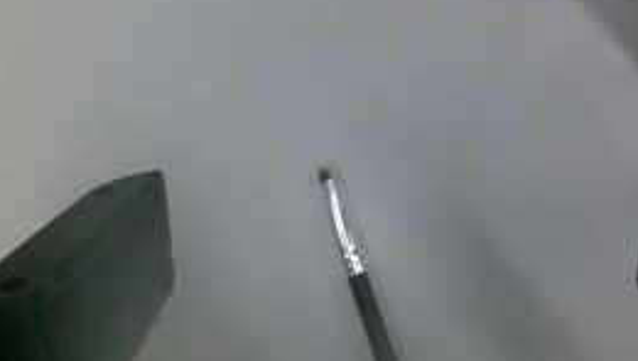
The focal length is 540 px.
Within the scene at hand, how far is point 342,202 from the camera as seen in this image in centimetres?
16.9

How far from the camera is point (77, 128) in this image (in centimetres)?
19.0

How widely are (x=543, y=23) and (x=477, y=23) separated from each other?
22 millimetres

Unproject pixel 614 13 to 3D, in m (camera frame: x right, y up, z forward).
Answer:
(0.098, 0.055, 0.168)

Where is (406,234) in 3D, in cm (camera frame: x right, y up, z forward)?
(2.7, -1.7, 16.3)

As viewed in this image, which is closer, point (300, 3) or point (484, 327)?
point (484, 327)

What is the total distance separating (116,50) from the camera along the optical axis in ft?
0.637

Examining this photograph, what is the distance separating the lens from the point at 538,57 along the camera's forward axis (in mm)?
169

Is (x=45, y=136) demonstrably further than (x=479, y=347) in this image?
Yes

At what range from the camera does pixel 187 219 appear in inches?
6.92

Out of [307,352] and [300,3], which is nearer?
[307,352]

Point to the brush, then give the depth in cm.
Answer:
(364, 291), 15.9 cm

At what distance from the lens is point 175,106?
185 mm

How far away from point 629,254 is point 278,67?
125 millimetres

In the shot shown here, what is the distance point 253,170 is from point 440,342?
0.078 metres

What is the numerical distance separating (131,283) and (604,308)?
0.428 feet

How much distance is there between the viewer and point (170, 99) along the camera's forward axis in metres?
0.186

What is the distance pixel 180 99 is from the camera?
0.186 metres
